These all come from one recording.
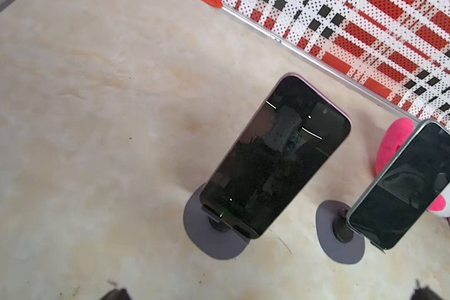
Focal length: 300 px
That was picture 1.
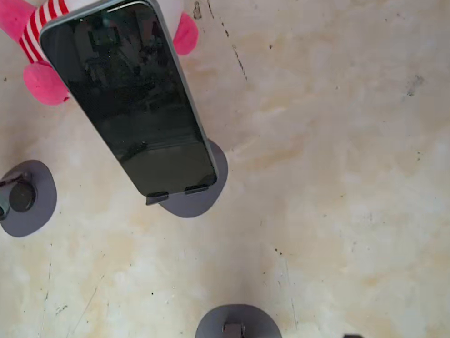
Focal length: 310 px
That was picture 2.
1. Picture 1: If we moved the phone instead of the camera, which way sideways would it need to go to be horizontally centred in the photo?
Left.
